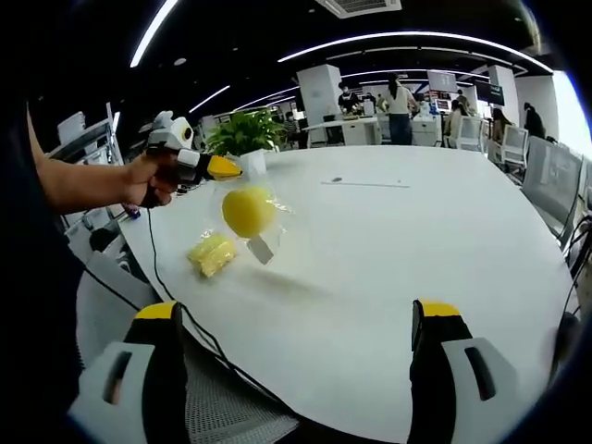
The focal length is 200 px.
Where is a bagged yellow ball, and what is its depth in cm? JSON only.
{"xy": [247, 211], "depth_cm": 26.2}
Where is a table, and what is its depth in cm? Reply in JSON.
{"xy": [388, 250], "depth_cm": 31.5}
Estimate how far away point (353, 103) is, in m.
3.648
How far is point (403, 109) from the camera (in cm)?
207.9
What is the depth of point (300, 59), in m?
3.928
